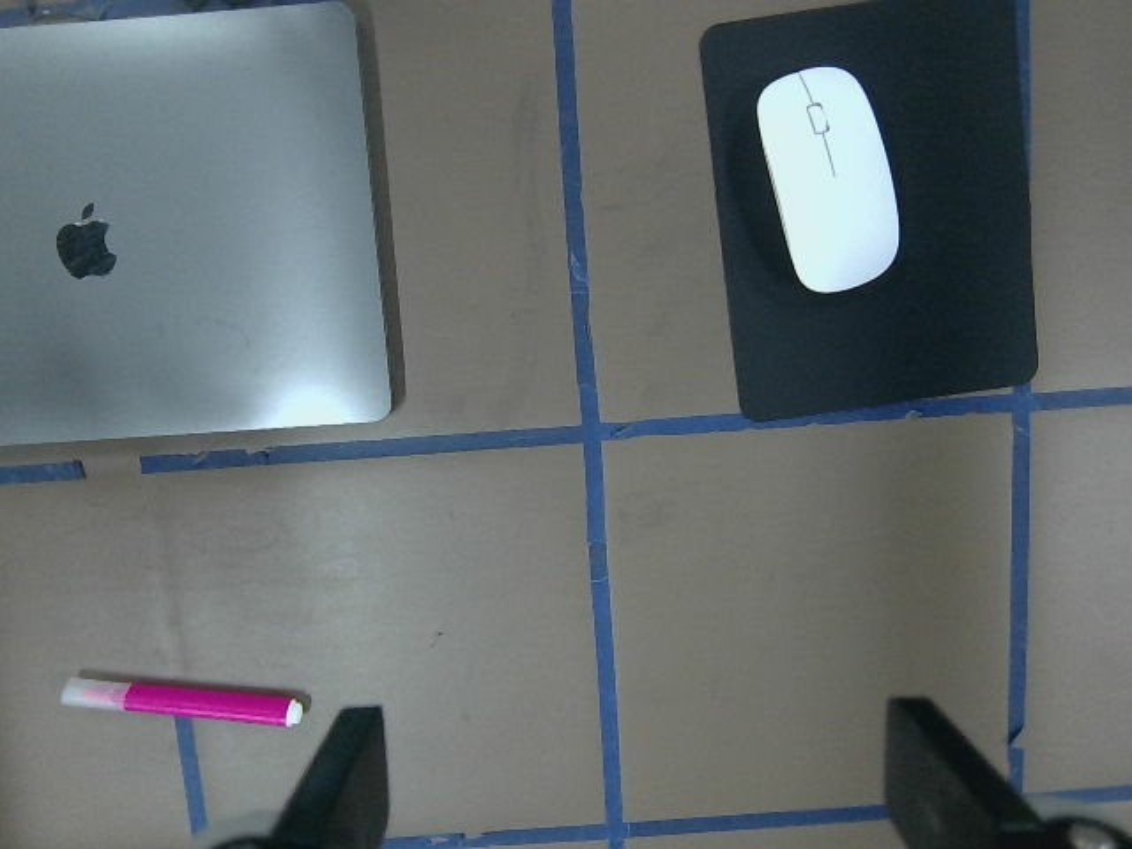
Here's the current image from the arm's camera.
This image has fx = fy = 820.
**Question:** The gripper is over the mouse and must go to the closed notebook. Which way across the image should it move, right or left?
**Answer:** Left.

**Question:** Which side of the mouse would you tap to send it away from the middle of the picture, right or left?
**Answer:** Left.

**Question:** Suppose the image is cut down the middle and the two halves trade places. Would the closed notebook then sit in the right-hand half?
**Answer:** Yes.

